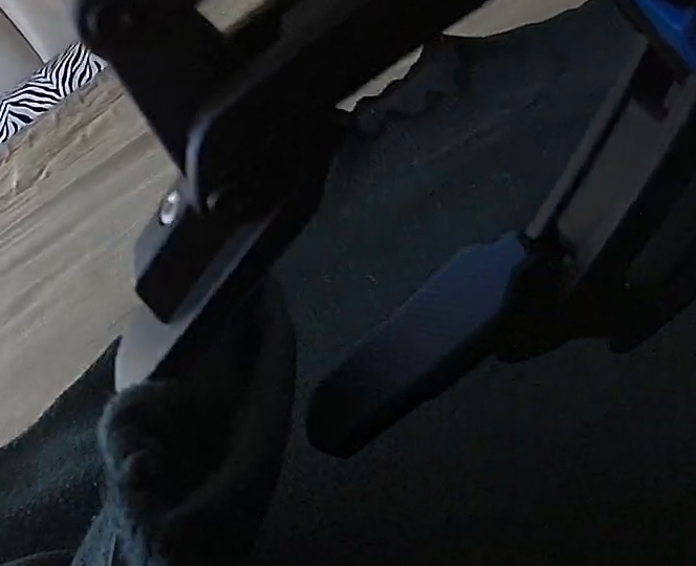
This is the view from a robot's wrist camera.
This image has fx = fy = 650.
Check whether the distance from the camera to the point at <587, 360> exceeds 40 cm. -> No
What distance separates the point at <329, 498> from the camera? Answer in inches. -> 7.0 in
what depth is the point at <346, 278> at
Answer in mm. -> 260 mm
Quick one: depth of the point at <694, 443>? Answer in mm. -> 145 mm
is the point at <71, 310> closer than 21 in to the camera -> Yes
